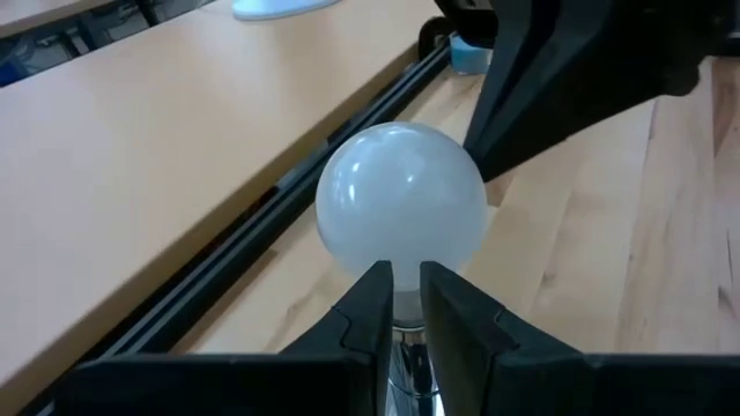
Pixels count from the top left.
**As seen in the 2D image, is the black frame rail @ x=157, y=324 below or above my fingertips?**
Below

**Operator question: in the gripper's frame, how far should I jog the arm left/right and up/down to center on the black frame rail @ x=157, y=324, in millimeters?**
Left 150 millimeters / down 96 millimeters

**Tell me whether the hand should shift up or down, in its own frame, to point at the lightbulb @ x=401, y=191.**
Up

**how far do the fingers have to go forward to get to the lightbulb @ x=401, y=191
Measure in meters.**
0.016 meters

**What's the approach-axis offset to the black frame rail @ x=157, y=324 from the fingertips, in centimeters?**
10.5 centimeters

